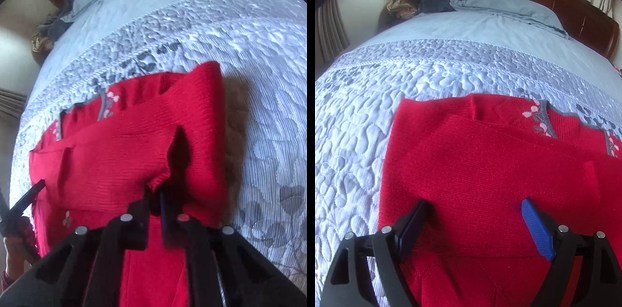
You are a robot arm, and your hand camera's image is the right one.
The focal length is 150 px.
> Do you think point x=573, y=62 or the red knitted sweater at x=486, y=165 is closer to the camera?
red knitted sweater at x=486, y=165
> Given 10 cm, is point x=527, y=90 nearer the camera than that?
no
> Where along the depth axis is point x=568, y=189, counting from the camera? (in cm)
11.4
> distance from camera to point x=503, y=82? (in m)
0.215
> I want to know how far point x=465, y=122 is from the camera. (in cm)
13.8
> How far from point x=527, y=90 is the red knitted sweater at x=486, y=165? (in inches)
6.8
